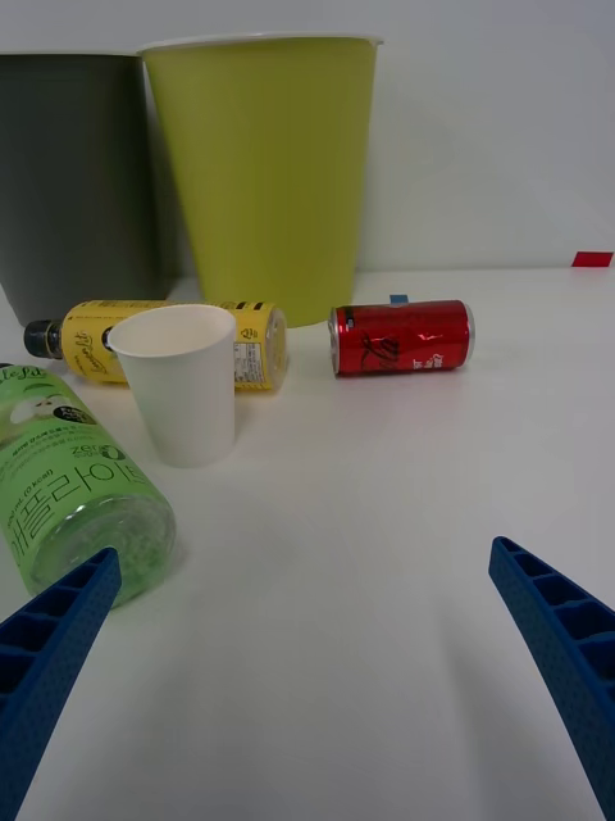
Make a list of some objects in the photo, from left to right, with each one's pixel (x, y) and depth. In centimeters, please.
green plastic bottle: [68, 490]; 19.9 cm
yellow bottle: [80, 339]; 37.2 cm
white paper cup: [177, 362]; 25.9 cm
yellow-green bin: [265, 136]; 38.7 cm
red soda can: [426, 335]; 37.2 cm

